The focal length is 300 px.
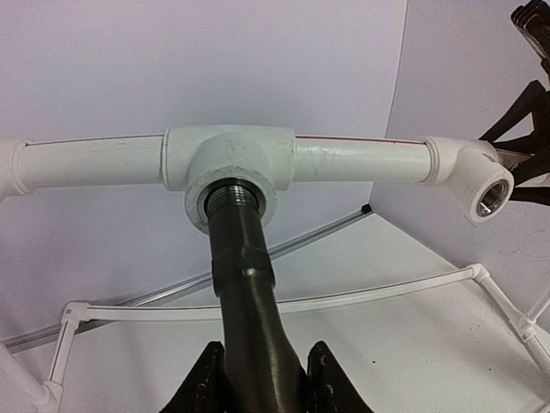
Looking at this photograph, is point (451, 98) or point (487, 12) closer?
point (487, 12)

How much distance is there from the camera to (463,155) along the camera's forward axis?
157 mm

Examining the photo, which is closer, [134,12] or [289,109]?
[134,12]

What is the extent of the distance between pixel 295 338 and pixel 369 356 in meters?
0.131

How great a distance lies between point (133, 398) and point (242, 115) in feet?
1.598

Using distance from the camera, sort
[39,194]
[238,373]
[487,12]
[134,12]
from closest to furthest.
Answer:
[238,373], [134,12], [39,194], [487,12]

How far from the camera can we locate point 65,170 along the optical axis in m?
0.126

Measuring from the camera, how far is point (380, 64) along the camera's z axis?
2.093ft

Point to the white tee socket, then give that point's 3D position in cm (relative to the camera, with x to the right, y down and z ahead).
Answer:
[229,164], at (-1.7, -1.6, 11.3)

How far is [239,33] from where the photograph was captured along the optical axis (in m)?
0.418

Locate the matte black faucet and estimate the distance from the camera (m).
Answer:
(251, 293), 0.081 m

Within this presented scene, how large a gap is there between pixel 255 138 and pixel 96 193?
0.375m

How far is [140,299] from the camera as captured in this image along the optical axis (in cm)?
53.0

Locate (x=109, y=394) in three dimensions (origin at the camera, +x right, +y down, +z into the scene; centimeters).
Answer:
(-24.6, 28.5, 34.6)

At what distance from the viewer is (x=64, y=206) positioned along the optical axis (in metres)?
0.378

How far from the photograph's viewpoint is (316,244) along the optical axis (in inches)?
27.88

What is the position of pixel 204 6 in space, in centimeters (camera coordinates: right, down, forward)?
(-10.2, -28.9, 36.4)

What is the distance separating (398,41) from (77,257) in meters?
0.840

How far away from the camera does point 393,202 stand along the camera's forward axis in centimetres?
82.3
